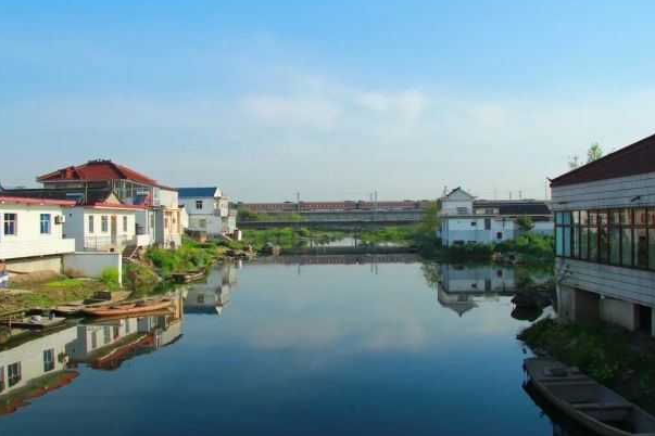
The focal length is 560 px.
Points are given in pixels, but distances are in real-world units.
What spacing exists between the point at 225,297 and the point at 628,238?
16.5 m

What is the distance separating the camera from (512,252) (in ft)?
132

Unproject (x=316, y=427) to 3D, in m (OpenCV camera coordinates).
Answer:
(-0.18, 3.47, 9.31)

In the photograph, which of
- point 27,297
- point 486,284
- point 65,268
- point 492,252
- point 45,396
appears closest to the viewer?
point 45,396

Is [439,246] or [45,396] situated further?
[439,246]

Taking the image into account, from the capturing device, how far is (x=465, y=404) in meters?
10.5

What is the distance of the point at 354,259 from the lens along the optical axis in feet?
145

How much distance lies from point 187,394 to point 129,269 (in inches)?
605

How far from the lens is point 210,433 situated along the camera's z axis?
9060 mm

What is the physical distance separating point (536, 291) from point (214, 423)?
597 inches

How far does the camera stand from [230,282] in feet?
95.9

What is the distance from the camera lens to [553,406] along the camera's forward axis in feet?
32.5

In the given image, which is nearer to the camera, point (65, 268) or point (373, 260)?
point (65, 268)

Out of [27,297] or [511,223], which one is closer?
[27,297]

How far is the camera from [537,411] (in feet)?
33.3

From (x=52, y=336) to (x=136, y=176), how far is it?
1021 inches

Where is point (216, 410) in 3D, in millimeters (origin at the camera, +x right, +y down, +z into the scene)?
(-1989, 3461, 10115)

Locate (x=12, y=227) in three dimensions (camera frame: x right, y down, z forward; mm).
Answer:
(-11010, 325, 19718)

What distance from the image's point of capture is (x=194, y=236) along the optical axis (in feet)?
153

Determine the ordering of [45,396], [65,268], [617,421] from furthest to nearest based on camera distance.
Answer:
[65,268] → [45,396] → [617,421]

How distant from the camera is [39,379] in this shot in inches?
471

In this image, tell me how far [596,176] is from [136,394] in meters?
11.2

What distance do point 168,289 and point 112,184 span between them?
40.9 ft
